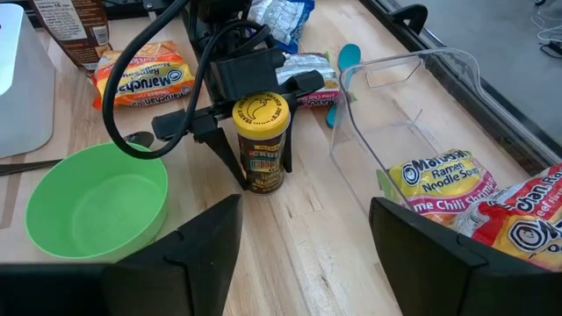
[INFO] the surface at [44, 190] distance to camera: 26 centimetres
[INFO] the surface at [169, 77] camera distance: 39 centimetres
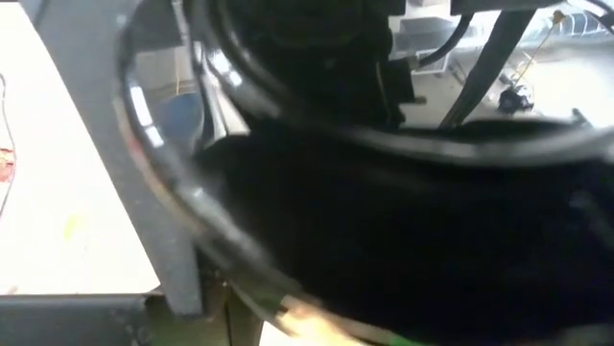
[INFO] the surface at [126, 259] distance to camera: 23 centimetres
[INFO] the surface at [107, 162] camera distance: 4 centimetres
